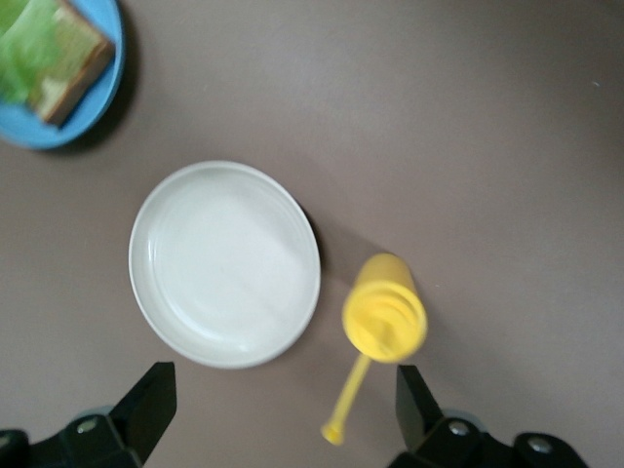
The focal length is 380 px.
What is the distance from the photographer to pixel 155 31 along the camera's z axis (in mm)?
382

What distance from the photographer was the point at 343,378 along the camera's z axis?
14.80 inches

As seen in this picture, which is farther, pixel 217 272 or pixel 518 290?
pixel 217 272

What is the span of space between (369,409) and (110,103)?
1.360ft

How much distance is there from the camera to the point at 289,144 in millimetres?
365

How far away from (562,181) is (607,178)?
1.37 inches

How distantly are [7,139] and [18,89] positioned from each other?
79 mm

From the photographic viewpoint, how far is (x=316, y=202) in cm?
36.5

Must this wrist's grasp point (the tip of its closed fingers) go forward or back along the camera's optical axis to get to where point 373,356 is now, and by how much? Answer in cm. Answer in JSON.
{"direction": "forward", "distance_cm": 5.1}

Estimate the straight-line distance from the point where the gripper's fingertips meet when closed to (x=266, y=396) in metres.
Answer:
0.258

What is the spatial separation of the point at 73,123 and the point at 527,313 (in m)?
0.490

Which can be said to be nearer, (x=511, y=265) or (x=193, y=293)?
(x=511, y=265)

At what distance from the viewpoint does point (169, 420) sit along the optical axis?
145 mm

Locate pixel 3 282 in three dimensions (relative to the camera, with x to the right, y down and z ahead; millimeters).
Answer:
(-375, 56, 450)

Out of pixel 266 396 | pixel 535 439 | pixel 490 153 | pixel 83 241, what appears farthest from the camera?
pixel 83 241

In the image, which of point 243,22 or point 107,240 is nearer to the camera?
point 243,22

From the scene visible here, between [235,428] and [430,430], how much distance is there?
1.157 feet

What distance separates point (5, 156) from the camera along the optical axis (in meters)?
0.432

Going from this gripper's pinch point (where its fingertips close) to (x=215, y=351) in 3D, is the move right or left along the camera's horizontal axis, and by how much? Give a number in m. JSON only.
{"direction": "left", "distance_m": 0.089}

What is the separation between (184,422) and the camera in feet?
1.367

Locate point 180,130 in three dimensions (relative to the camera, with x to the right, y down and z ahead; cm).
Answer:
(-13.7, -10.8, 38.5)

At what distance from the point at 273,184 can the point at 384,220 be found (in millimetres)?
108

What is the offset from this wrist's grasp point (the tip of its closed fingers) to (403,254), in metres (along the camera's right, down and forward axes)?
(0.093, -0.042, 0.190)

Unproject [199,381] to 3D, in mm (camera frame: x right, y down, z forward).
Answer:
(-126, 159, 409)

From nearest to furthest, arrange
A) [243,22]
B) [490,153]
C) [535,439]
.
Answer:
1. [535,439]
2. [490,153]
3. [243,22]

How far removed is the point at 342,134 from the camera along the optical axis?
354 mm

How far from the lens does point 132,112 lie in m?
0.395
